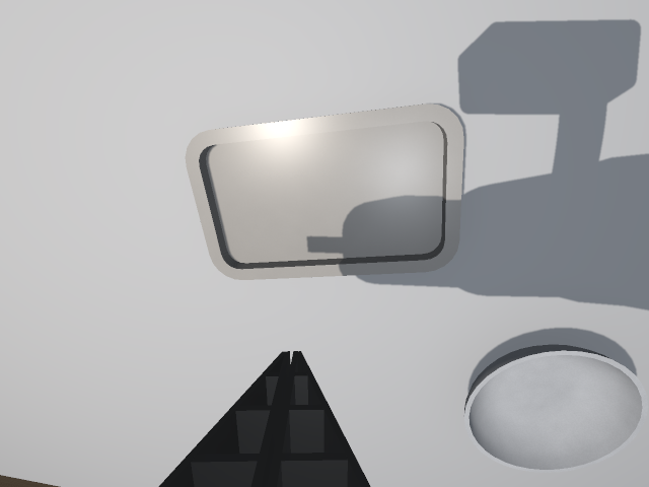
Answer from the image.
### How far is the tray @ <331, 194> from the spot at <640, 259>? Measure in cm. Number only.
18.0

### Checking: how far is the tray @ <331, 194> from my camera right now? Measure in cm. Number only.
18.9

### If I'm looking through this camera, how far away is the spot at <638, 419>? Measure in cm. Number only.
19.5

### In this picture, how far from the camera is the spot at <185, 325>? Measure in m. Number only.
0.244

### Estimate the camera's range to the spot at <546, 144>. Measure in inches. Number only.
6.6

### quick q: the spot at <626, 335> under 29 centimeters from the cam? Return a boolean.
True

